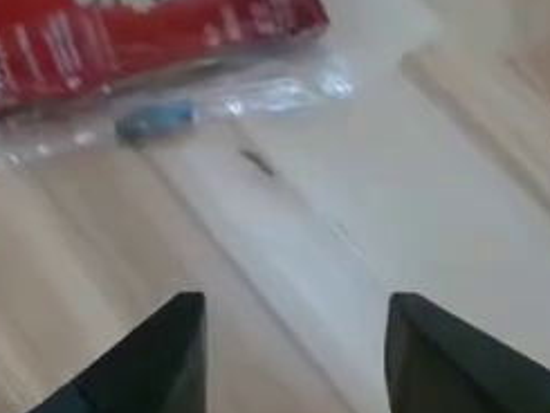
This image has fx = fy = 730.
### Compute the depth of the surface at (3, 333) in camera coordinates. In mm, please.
About 192 millimeters

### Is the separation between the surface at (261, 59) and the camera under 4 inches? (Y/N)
N

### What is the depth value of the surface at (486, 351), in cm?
About 8.5 centimeters

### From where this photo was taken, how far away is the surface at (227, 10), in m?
About 0.207 meters

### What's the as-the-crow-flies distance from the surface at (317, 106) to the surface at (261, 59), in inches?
About 0.9 inches

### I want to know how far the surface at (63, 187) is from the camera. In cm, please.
About 20.6 centimeters

